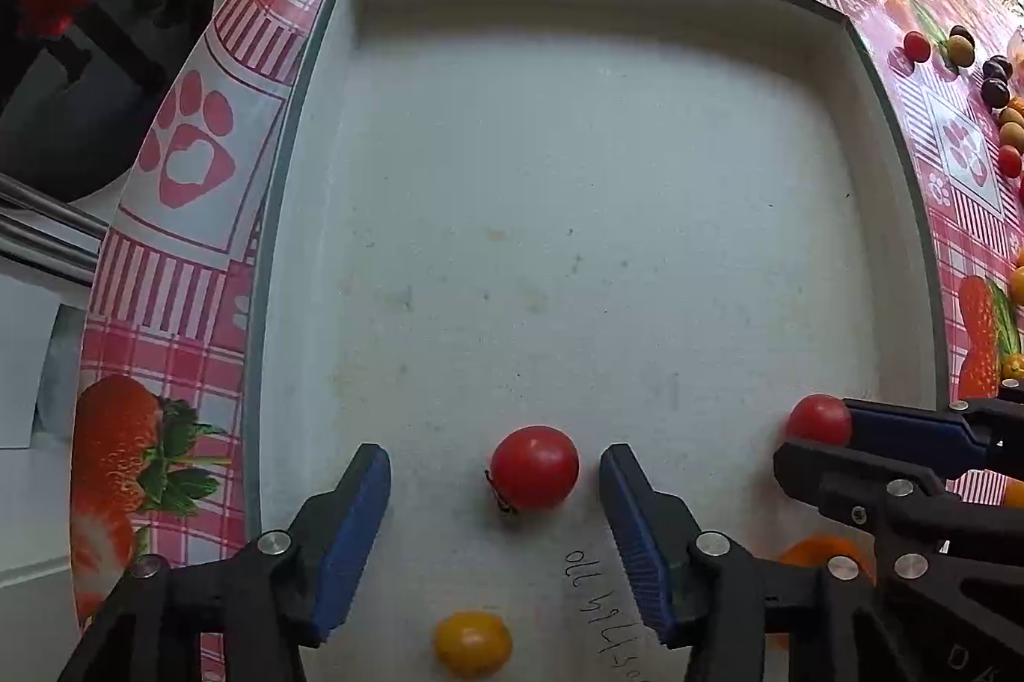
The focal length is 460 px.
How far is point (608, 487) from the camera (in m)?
0.110
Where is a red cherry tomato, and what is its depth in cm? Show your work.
Position in the image: (533, 463)
Endpoints: (489, 470), (578, 464)
Apparent span = √((578 - 489)² + (470 - 464)²) = 89 px
Actual span ≈ 2.3 cm
Distance = focal length · actual span / apparent span = 460 · 2.3 / 89 = 11.9 cm
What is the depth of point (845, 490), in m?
0.085
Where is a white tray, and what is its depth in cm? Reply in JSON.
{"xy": [608, 196], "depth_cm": 14.0}
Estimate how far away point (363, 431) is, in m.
0.131
